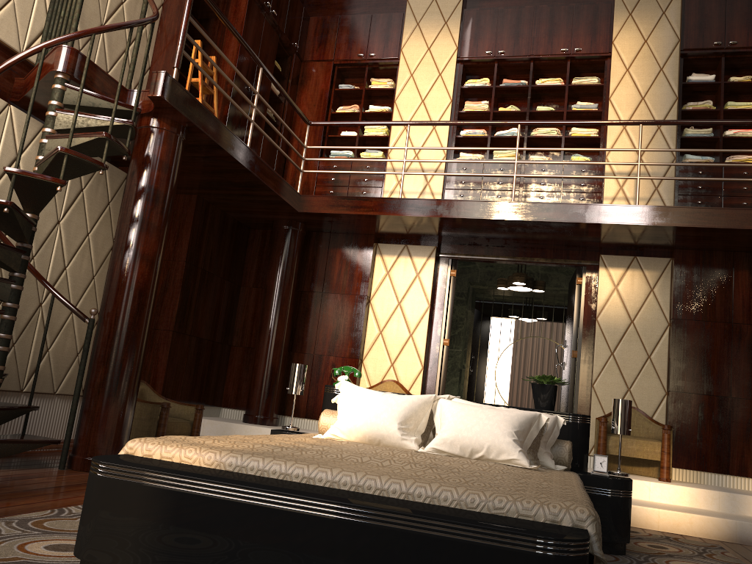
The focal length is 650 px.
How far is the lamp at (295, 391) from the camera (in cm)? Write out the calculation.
Opposite edges: (299, 363), (289, 431)
Actual size ≈ 40.7 cm
Apparent size = sqrt((299 - 289)^2 + (431 - 363)^2) = 69 px
Depth = focal length * actual size / apparent size = 650 * 40.7 / 69 = 383.4 cm
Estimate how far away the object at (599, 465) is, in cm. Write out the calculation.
Opposite edges: (598, 454), (598, 474)
Actual size ≈ 10.2 cm
Apparent size = 474 - 454 = 20 px
Depth = focal length * actual size / apparent size = 650 * 10.2 / 20 = 331.5 cm
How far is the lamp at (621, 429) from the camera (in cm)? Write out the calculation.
Opposite edges: (622, 399), (618, 475)
Actual size ≈ 39.9 cm
Apparent size = sqrt((622 - 618)^2 + (475 - 399)^2) = 76 px
Depth = focal length * actual size / apparent size = 650 * 39.9 / 76 = 341.2 cm
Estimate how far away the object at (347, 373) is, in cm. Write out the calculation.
Opposite edges: (331, 374), (361, 373)
Actual size ≈ 18.4 cm
Apparent size = sqrt((361 - 331)^2 + (374 - 373)^2) = 30 px
Depth = focal length * actual size / apparent size = 650 * 18.4 / 30 = 398.7 cm
